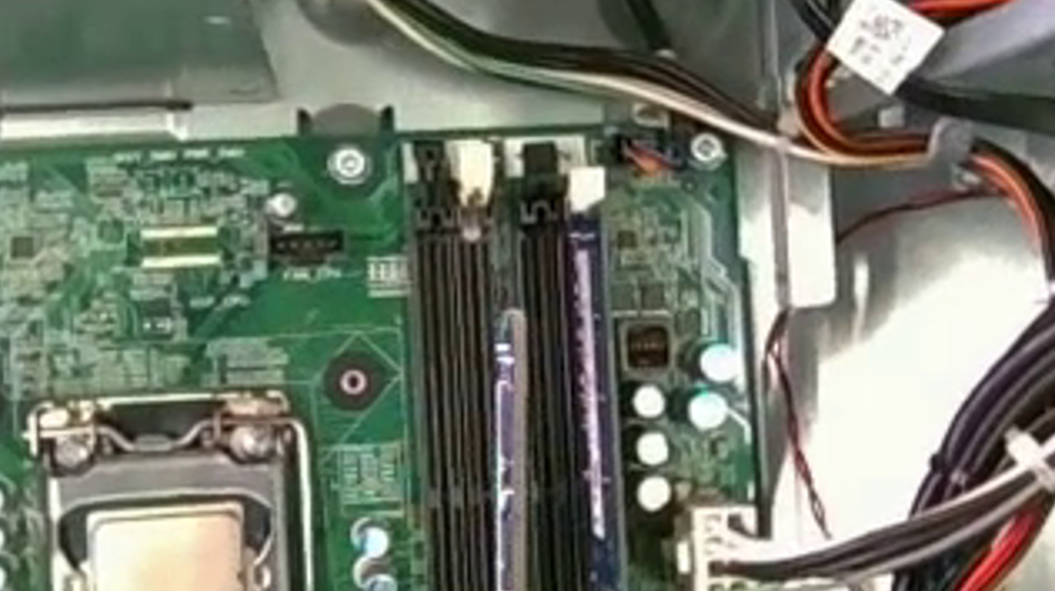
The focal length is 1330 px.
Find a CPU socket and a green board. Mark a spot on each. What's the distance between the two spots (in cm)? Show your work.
CPU socket: pixel (178, 495), depth ≈ 25.7 cm
Green board: pixel (111, 272), depth ≈ 26.3 cm
Gap in the image plane ≈ 4.6 cm
Depth gap = 26.3 - 25.7 = 0.6 cm
Straight-line distance = √(gap in the image plane² + depth gap²) = √(4.6² + 0.6²) = 4.6 cm
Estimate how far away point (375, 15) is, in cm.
27.8
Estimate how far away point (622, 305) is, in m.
0.27
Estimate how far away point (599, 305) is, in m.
0.25
